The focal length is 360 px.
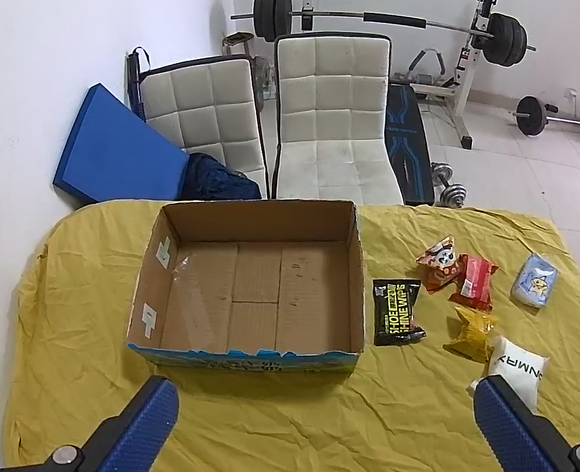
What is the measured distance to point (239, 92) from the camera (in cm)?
104.1

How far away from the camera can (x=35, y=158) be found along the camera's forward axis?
631mm

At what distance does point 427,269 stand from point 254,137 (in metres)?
0.754

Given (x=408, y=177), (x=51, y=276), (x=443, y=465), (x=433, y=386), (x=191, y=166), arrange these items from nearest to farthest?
(x=443, y=465) → (x=433, y=386) → (x=51, y=276) → (x=191, y=166) → (x=408, y=177)

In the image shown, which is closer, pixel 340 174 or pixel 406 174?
pixel 340 174

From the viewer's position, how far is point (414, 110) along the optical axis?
1.819m

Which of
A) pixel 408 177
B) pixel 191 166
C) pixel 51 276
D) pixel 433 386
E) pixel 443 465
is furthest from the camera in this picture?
pixel 408 177

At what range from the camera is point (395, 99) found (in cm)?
186.9

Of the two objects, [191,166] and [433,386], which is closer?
[433,386]

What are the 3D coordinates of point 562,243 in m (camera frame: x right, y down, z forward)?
(0.605, 0.000, 0.634)

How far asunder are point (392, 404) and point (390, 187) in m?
0.809

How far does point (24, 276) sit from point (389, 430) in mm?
736

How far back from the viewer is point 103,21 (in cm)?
77.4

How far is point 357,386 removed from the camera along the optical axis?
501 millimetres

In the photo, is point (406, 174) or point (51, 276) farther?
point (406, 174)

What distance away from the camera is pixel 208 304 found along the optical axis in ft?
1.946

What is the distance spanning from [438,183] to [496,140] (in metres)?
0.761

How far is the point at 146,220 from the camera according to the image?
71.5 cm

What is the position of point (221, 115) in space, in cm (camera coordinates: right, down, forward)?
(-22.3, -38.6, 109.4)

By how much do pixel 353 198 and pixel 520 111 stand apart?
183.5cm

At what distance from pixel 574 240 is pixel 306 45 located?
5.496 feet

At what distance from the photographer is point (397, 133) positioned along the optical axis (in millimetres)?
1734

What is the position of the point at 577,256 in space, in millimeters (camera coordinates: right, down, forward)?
(1512, 66, 1449)
